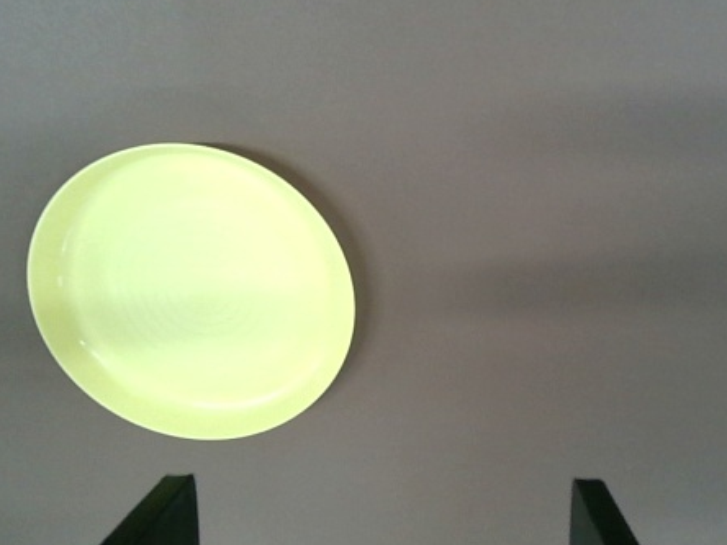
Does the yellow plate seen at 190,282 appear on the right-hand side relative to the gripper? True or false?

false

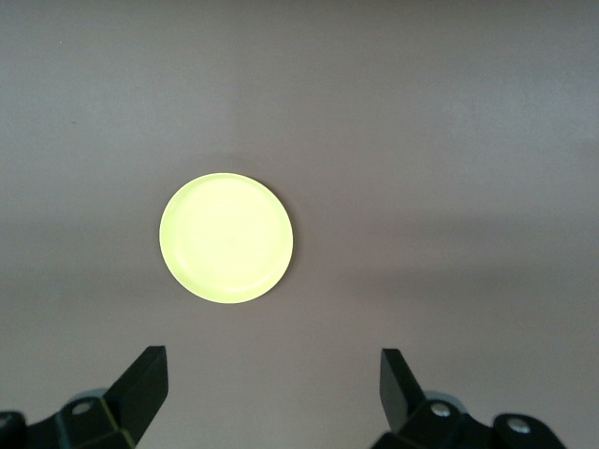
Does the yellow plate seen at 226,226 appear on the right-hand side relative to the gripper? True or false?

false

